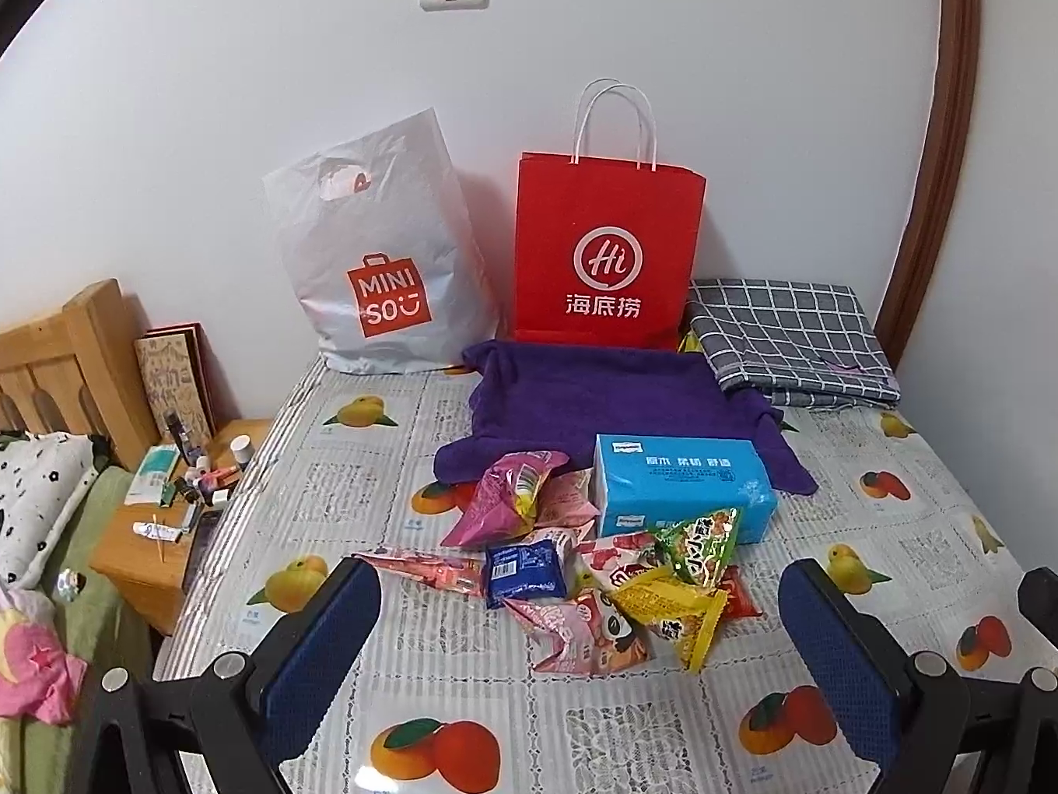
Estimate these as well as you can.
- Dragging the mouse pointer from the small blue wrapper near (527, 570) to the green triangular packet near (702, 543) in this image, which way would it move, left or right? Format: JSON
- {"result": "right"}
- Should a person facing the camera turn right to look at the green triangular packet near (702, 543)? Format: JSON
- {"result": "no"}
